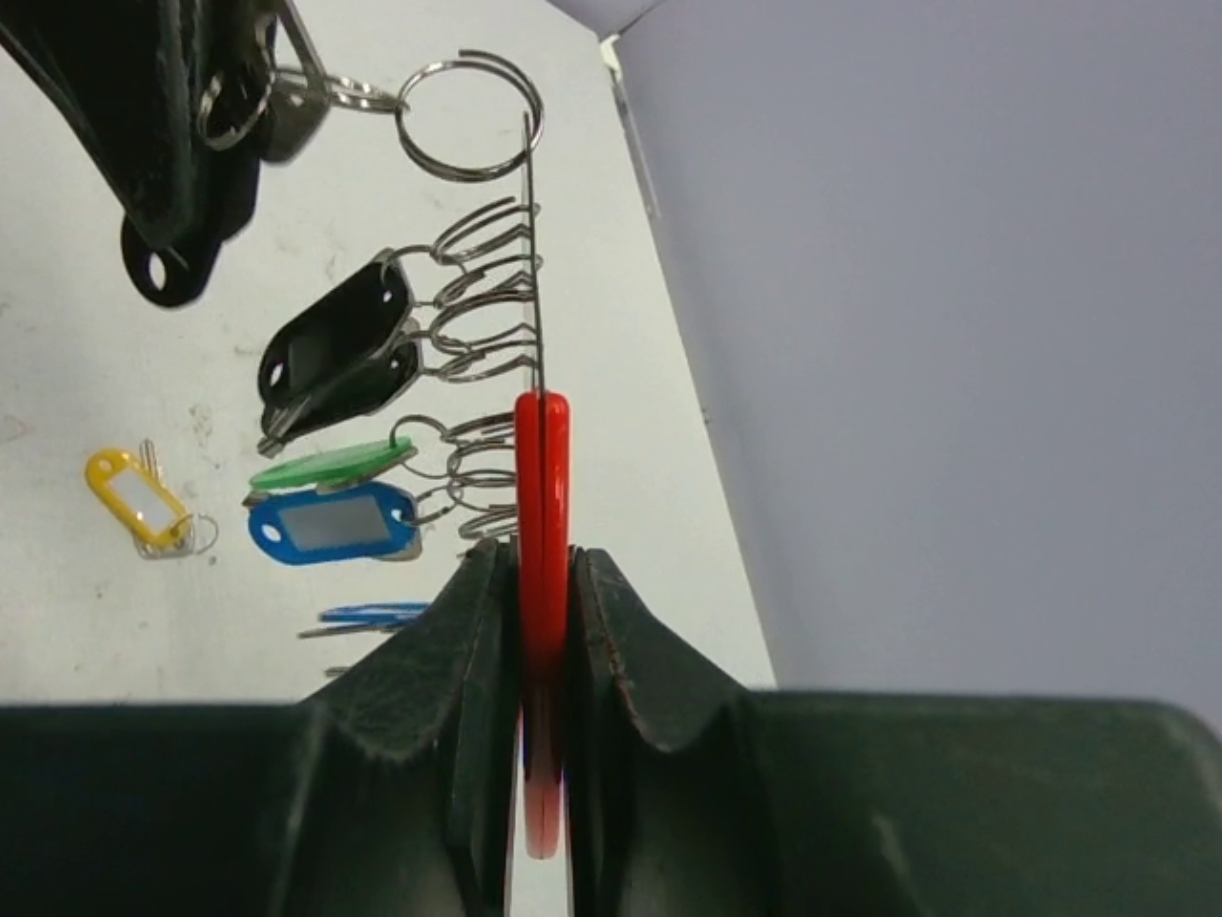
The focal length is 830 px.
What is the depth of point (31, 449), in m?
0.328
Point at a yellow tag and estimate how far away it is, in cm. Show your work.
Location: (126, 488)
Edge pixels: (93, 455), (179, 541)
Span in the image = sqrt((179 - 93)**2 + (541 - 455)**2) = 122 px
Real span ~ 5.0 cm
Distance from the camera = focal length * real span / span in the image = 830 * 5.0 / 122 = 34.0 cm
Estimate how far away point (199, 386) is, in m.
0.393
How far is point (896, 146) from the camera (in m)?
0.691
